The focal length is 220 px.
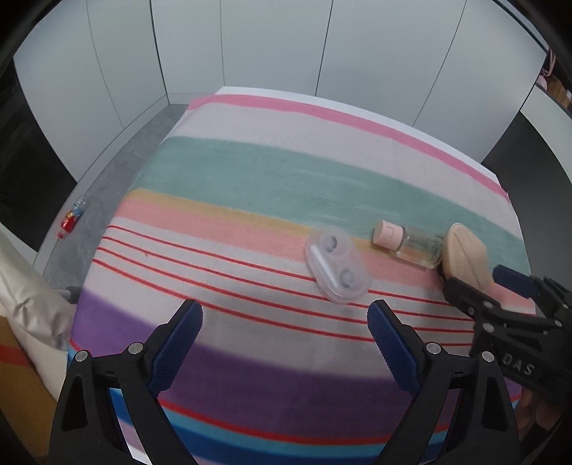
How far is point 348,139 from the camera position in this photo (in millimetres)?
236

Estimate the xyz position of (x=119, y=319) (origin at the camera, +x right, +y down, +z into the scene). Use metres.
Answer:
(-0.128, 0.060, 0.127)

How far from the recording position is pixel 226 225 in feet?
0.561

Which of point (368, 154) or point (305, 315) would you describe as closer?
point (305, 315)

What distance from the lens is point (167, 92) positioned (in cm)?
97.6

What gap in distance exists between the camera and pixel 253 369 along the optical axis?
0.126 meters

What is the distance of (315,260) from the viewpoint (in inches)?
5.96

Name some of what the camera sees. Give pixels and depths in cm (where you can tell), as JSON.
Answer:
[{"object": "striped cloth", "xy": [250, 171], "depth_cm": 19.8}, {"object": "small glass bottle", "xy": [411, 245]}, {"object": "grey floor", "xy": [118, 171], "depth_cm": 78.4}]

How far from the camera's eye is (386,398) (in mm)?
118

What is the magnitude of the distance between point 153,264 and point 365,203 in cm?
19.1

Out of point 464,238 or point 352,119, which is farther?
point 352,119

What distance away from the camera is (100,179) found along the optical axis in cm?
76.0

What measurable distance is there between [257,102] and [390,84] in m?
0.778

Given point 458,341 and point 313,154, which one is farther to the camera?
point 313,154

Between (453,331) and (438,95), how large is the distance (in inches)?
38.02

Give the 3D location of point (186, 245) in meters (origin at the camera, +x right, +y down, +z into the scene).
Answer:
(-0.076, 0.003, 0.160)

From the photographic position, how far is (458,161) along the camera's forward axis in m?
0.257

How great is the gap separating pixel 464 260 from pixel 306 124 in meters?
0.228
